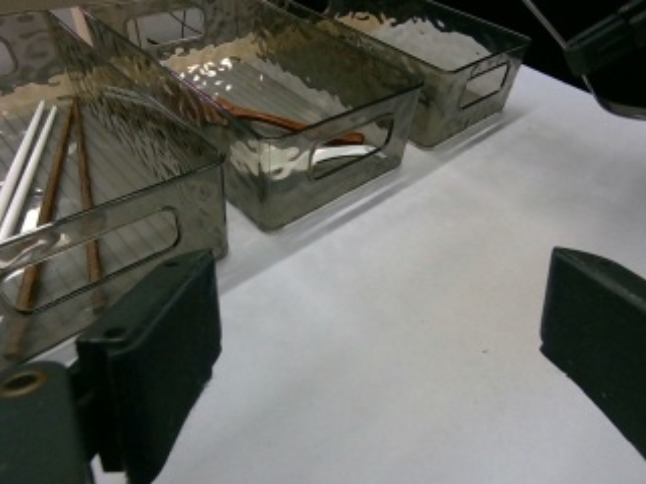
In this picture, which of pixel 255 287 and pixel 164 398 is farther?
pixel 255 287

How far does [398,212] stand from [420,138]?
0.10m

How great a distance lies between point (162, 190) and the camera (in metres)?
0.22

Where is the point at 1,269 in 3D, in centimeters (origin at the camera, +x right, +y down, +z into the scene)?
(-13.3, 1.1, 18.8)

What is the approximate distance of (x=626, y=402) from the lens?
0.07 metres

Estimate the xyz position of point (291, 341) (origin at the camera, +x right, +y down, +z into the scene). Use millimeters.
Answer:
(-17, 56, 249)

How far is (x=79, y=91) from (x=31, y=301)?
0.22 m

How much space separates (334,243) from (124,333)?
0.24 m

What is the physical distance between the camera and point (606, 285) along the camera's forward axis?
0.08 m

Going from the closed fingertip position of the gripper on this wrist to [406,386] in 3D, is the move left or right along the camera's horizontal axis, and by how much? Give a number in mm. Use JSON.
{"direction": "right", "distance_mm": 30}

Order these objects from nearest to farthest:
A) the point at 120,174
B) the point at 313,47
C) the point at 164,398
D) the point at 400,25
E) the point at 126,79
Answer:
the point at 164,398, the point at 126,79, the point at 120,174, the point at 313,47, the point at 400,25

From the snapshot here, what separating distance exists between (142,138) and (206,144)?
0.323ft

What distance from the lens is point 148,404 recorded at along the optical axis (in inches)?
2.68

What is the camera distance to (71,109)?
0.39 meters

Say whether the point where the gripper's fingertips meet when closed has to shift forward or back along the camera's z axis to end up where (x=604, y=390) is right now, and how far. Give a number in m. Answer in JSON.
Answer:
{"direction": "back", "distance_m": 0.035}

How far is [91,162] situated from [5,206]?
68 mm

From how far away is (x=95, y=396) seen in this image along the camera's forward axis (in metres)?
0.07

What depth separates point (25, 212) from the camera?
0.982 feet

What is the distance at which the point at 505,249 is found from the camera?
31.9cm

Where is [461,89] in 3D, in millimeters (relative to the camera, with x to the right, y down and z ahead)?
(121, -133, 376)

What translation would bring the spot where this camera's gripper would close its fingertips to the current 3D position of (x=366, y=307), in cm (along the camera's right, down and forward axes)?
(1.1, 3.3, 15.8)

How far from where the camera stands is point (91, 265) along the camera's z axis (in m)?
0.27

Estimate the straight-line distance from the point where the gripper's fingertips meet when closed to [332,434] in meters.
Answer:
0.13

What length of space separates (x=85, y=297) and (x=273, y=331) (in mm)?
98

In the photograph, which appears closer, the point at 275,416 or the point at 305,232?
the point at 275,416

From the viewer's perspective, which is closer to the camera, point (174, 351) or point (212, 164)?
point (174, 351)

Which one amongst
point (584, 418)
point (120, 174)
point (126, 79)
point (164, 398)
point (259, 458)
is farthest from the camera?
point (120, 174)
